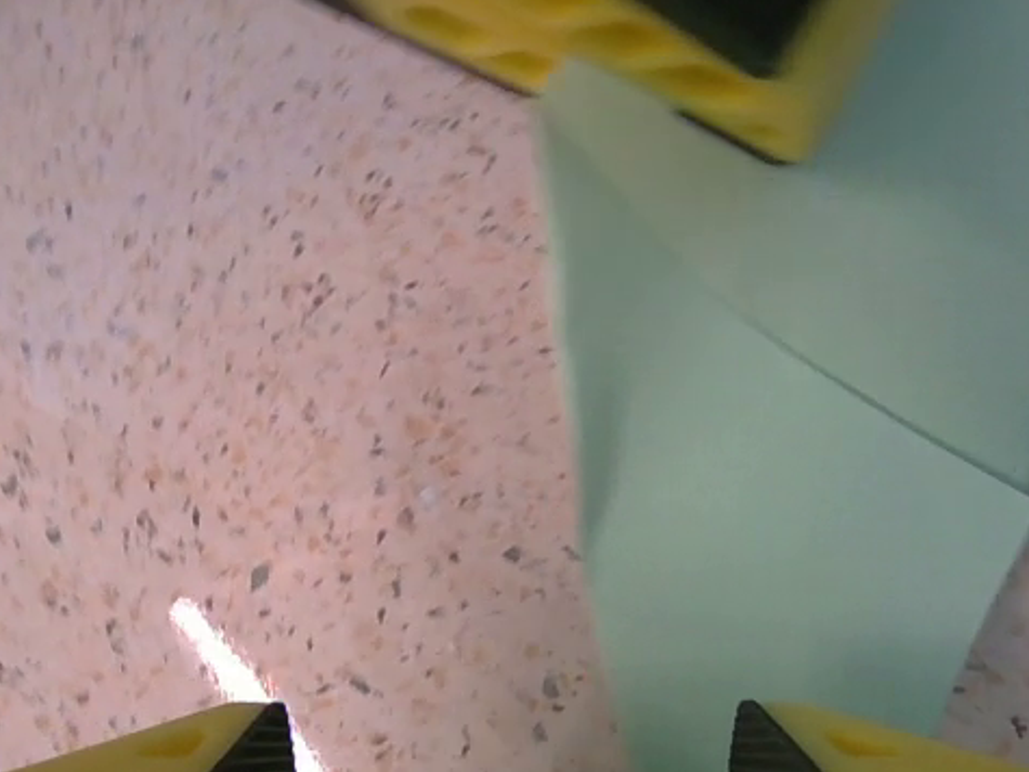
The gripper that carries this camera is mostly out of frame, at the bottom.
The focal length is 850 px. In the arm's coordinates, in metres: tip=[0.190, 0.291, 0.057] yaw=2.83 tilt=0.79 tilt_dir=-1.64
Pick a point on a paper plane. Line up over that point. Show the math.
Paper plane: at (822, 486)
Spot straight below the gripper: (580, 726)
Offset right in the image ≈ 0.041 m
Offset up in the image ≈ 0.038 m
Image right, in the arm's axes = (cos(yaw), sin(yaw)) = (cos(2.83), sin(2.83)) = (-0.952, 0.307)
Image up, in the arm's axes = (-sin(yaw), cos(yaw)) = (-0.307, -0.952)
Move = offset right × image right + offset up × image up = 0.041 × (-0.952, 0.307) + 0.038 × (-0.307, -0.952) = (-0.051, -0.024) m
New position = tip + move = (0.190, 0.291) + (-0.051, -0.024) = (0.139, 0.267) m
Distance to move = √((-0.051)² + (-0.024)²) = 0.056 m
Lined up to begin with (within 0.02 m)? 0.056 ≥ 0.02, so no
